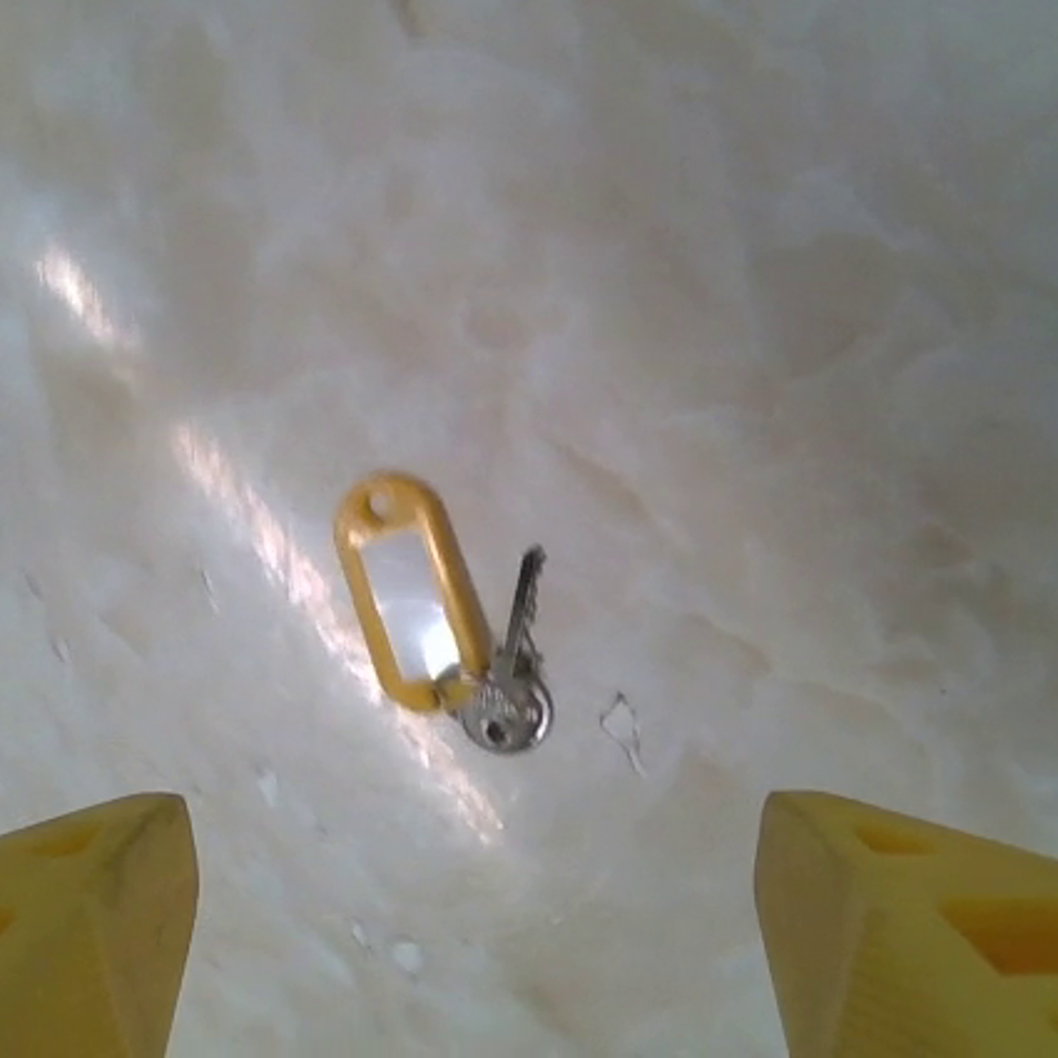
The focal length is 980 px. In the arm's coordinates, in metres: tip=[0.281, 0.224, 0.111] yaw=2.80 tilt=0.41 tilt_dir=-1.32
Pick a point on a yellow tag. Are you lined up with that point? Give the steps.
Yellow tag: pixel (402, 586)
Going straight down, the gripper lands at: (595, 597)
Offset right in the image ≈ -0.038 m
Offset up in the image ≈ 0.000 m
Image right, in the arm's axes = (cos(yaw), sin(yaw)) = (cos(2.80), sin(2.80)) = (-0.942, 0.335)
Image up, in the arm's axes = (-sin(yaw), cos(yaw)) = (-0.335, -0.942)
Move = offset right × image right + offset up × image up = -0.038 × (-0.942, 0.335) + 0.000 × (-0.335, -0.942) = (0.036, -0.013) m
Goal = tip + move = (0.281, 0.224) + (0.036, -0.013) = (0.317, 0.211) m
Length of the move = √(0.036² + (-0.013)²) = 0.038 m
Lined up (within 0.02 m)? 0.038 ≥ 0.02, so no
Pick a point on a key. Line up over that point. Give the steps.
Key: pixel (509, 670)
Going straight down, the gripper lands at: (595, 597)
Offset right in the image ≈ -0.017 m
Offset up in the image ≈ -0.016 m
Image right, in the arm's axes = (cos(yaw), sin(yaw)) = (cos(2.80), sin(2.80)) = (-0.942, 0.335)
Image up, in the arm's axes = (-sin(yaw), cos(yaw)) = (-0.335, -0.942)
Move = offset right × image right + offset up × image up = -0.017 × (-0.942, 0.335) + (-0.016) × (-0.335, -0.942) = (0.021, 0.009) m
Goal = tip + move = (0.281, 0.224) + (0.021, 0.009) = (0.302, 0.233) m
Length of the move = √(0.021² + 0.009²) = 0.023 m
Lined up already (within 0.02 m)? 0.023 ≥ 0.02, so no
